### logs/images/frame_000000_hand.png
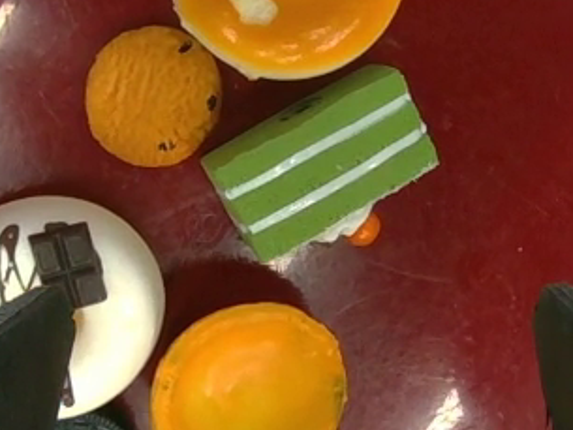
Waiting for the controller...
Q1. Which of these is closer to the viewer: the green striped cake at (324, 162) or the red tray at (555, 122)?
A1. the green striped cake

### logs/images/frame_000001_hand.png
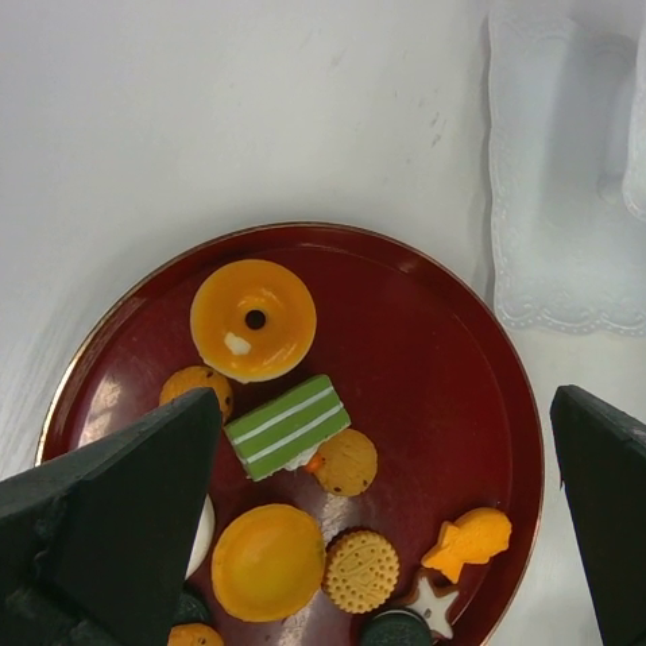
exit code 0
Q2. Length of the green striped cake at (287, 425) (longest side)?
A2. 6.6 cm

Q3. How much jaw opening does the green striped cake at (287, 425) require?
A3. 3.8 cm

